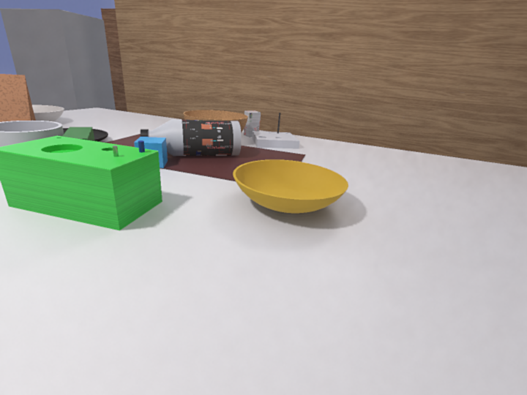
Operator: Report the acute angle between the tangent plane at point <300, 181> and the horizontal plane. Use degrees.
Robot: 37 degrees
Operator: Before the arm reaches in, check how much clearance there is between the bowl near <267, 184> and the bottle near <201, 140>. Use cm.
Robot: 12 cm
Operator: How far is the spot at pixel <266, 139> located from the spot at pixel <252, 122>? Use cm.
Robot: 11 cm
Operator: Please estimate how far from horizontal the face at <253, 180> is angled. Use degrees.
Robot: 42 degrees
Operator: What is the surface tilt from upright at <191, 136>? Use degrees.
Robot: 18 degrees
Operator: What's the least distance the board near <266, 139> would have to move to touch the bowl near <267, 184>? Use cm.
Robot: 23 cm
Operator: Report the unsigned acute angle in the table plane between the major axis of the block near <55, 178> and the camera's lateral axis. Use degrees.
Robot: 14 degrees
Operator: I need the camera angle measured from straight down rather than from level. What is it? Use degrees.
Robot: 66 degrees
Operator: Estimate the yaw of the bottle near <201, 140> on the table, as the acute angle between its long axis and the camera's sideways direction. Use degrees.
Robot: 17 degrees
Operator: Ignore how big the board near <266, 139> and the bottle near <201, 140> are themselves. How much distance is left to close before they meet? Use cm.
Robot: 7 cm
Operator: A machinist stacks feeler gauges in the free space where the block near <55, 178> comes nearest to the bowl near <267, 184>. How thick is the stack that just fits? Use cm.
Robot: 9 cm
